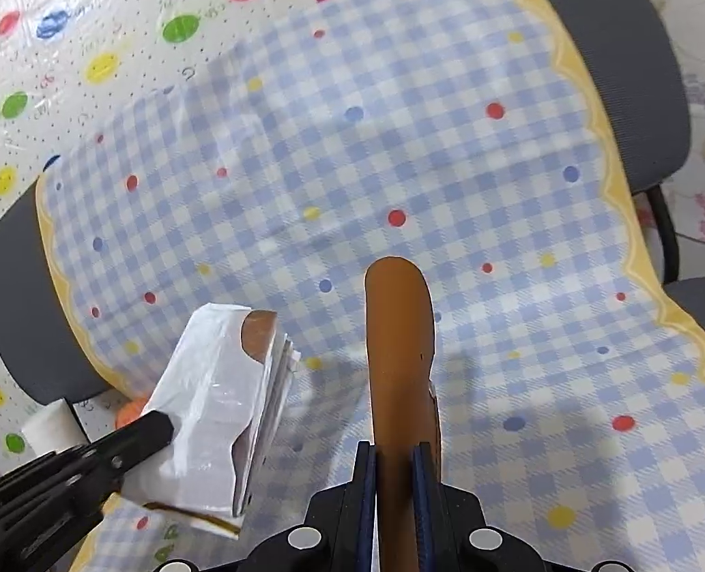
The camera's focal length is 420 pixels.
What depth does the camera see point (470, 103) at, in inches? Depth: 13 inches.
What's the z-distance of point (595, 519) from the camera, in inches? Depth: 6 inches.
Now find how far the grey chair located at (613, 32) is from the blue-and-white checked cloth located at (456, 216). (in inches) They're about 10 inches apart.
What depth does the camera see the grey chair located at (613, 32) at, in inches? 11 inches or so.
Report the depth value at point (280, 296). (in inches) I'd estimate 15 inches.
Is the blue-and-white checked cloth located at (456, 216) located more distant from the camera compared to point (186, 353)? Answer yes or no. yes
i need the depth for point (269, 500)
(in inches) Looks like 11 inches.
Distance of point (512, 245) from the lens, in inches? 14 inches, roughly.
